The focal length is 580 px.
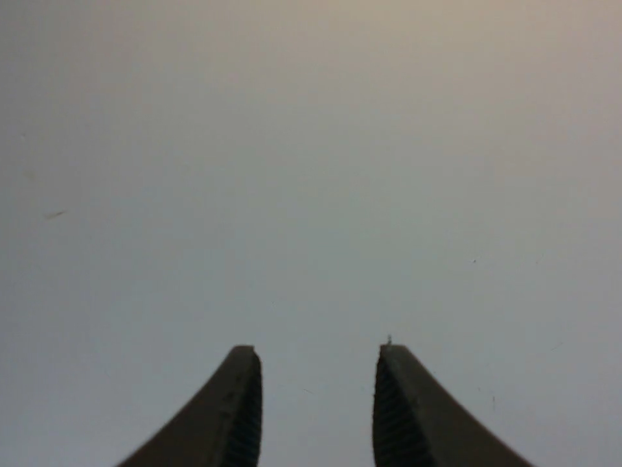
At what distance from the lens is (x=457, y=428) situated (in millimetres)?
84

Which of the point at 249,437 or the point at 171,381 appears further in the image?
the point at 171,381

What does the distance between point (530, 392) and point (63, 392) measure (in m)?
0.464

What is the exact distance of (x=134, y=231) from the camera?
593 mm

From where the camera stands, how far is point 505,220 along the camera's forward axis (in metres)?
0.582

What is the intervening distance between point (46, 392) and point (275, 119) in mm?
358

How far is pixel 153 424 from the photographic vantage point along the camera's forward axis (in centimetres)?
58.5

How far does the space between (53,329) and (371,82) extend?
406 mm

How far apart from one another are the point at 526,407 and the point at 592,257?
0.529 feet

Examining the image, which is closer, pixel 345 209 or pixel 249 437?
pixel 249 437

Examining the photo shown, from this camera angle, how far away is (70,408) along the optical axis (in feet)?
1.929

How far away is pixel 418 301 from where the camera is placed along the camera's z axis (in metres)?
0.581

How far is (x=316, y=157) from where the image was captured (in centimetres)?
59.1

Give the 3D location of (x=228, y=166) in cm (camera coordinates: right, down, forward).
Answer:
(-8.4, -6.8, 59.3)

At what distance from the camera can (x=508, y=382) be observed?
574mm

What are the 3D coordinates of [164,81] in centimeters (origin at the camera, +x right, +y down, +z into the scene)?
(-14.9, -15.5, 59.9)

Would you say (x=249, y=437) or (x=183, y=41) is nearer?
(x=249, y=437)

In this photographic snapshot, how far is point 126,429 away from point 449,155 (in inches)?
16.70

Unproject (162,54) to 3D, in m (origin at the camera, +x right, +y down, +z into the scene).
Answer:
(-0.151, -0.182, 0.600)

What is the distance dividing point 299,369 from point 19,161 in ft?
1.159

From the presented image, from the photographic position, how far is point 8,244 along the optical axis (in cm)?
59.5
